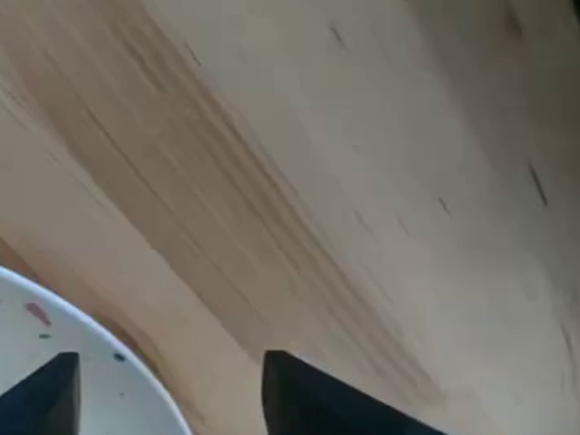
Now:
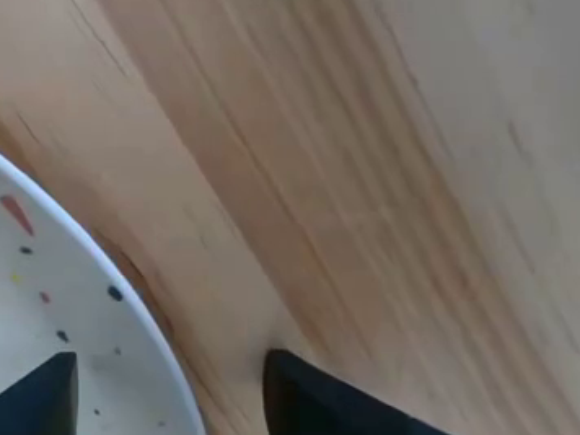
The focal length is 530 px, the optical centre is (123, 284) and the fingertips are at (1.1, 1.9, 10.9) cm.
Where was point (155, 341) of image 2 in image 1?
[150, 382]
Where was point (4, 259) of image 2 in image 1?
[25, 345]
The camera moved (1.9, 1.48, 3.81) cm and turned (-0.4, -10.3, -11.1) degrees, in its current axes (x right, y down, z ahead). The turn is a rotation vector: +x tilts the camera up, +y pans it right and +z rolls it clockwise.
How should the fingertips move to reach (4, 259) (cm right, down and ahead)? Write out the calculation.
Same point in image 1: (25, 345)
Lens distortion: small
Without the rotation = (25, 345) rotated by (0.4, 10.3, 11.1) degrees = (112, 330)
Parallax in x = 112 - 4 = 108 px
Pixels from centre = 112 - 123 = -11 px
Depth = (focal length × move right - pixels from centre × move ahead) / parallax = (530 × 1.9 - (-11) × 3.81) / 108 = (1007 - (-41.91)) / 108 = 1048.91 / 108 = 9.7 cm
Right of the camera = (x - centre x) × depth / focal length = (4 - 123) × 9.7 / 530 = -2.2 cm
Down from the camera = (y - centre y) × depth / focal length = (259 - 284) × 9.7 / 530 = -0.5 cm
Offset = (right, down, depth) - fingertips = (-2.2, -0.5, 9.7) - (1.1, 1.9, 10.9) = (-3.3, -2.4, -1.2) cm
If I closed now, would that point be between the fingertips? no
